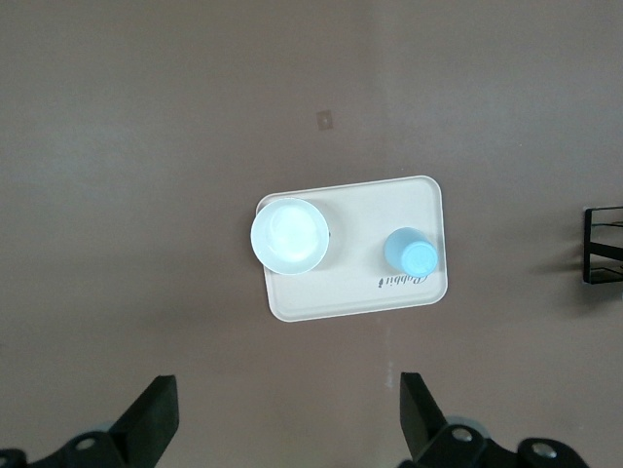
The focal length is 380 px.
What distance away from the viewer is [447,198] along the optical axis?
0.629 metres

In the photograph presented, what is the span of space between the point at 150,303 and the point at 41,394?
0.262 m

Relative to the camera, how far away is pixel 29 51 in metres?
0.579

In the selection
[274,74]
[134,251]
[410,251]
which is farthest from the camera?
[134,251]

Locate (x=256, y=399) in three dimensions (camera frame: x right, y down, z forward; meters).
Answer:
(-0.104, 0.289, 0.676)

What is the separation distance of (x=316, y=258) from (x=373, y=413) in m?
0.322

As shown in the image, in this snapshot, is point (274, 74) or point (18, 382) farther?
point (18, 382)

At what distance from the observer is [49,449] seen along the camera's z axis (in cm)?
67.9

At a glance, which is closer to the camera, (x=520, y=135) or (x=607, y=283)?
(x=520, y=135)

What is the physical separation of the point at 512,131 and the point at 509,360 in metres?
0.401

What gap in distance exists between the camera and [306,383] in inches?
26.51

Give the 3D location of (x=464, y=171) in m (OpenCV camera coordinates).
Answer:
(0.249, -0.111, 0.622)

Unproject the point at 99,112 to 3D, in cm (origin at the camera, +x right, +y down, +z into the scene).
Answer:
(-34.2, -20.0, 59.5)

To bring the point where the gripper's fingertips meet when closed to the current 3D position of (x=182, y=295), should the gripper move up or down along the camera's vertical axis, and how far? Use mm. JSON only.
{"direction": "down", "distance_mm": 36}

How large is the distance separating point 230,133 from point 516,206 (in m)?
0.491

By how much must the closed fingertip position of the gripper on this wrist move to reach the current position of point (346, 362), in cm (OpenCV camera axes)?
(6.6, 15.7, 50.5)

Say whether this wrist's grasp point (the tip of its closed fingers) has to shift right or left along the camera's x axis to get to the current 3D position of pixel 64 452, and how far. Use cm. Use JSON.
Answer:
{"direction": "left", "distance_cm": 5.7}

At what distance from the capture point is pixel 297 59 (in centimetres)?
58.9

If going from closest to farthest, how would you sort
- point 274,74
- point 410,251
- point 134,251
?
point 410,251
point 274,74
point 134,251

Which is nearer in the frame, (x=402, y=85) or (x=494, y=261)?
(x=402, y=85)

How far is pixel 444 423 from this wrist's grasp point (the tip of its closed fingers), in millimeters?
70

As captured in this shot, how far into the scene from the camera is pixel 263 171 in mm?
615

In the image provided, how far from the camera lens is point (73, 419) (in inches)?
26.48

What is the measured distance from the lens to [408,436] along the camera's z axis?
0.451 ft

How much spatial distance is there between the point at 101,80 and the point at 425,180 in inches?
21.31

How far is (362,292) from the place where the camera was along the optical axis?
65.0 cm

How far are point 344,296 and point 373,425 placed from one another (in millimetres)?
252
